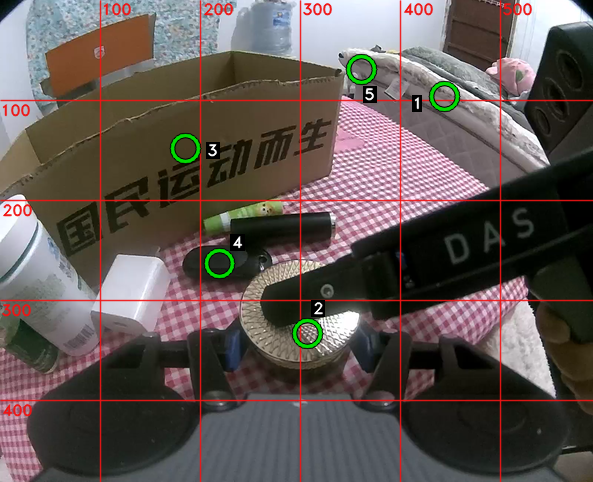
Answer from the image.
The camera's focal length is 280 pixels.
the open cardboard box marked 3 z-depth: 17.0 cm
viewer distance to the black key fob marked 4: 19.1 cm
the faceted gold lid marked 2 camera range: 11.8 cm
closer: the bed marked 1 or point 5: the bed marked 1
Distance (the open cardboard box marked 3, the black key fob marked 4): 8.5 cm
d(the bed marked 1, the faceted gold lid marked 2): 67.1 cm
